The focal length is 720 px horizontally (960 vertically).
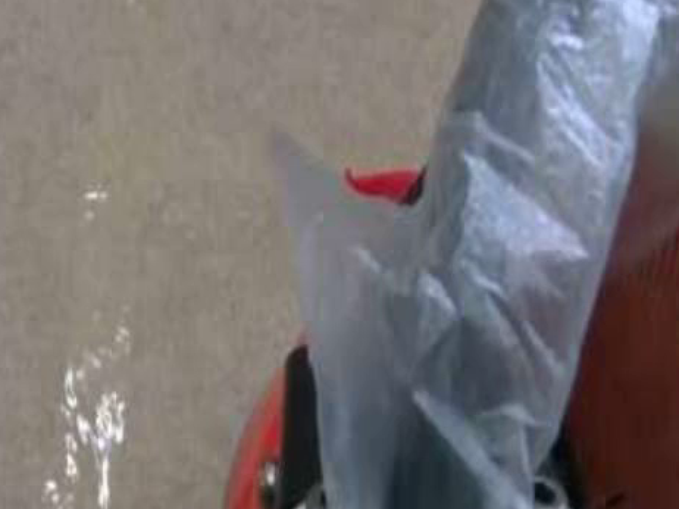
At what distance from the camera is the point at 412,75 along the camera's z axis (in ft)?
2.213

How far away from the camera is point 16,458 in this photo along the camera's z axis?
39.8 centimetres

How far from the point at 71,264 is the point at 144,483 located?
0.140 meters

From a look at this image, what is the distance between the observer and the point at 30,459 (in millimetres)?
400

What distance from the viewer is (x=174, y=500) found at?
40.3 centimetres

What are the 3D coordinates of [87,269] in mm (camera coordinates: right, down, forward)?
(-170, 8, 482)

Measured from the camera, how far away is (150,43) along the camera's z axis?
629 mm

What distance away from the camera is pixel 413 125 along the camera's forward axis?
63.4 centimetres

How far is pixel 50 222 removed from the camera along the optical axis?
0.499 metres

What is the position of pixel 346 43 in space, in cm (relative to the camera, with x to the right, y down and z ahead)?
(0.7, -14.7, 68.4)

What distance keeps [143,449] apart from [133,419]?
17 millimetres

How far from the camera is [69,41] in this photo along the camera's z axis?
608mm

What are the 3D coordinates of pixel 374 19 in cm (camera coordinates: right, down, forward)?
(3.4, -17.0, 71.5)

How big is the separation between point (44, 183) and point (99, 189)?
1.50 inches

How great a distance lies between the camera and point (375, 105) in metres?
0.639
